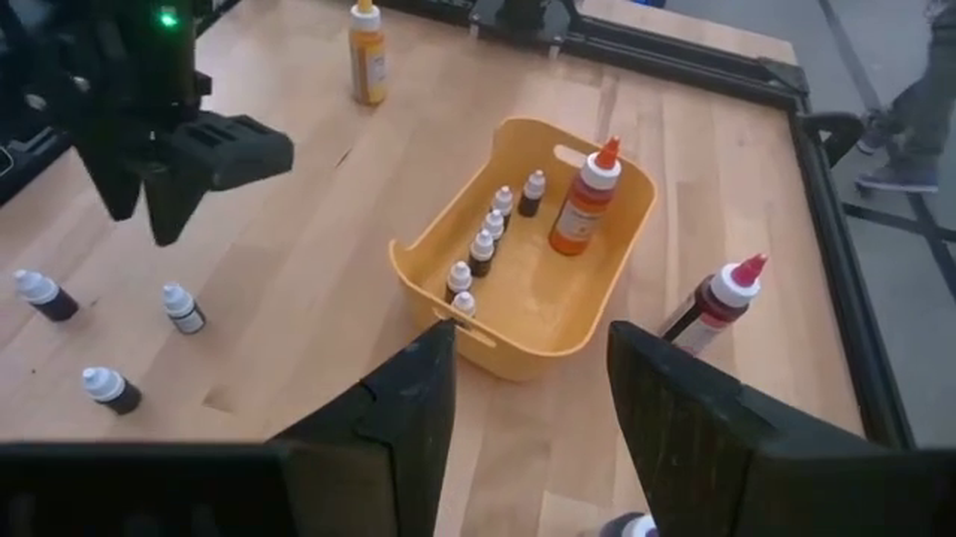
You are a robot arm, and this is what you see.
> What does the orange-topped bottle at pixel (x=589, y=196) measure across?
0.031m.
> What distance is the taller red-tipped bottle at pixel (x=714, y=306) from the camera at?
0.335m.
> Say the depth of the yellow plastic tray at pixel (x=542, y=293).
0.405m.
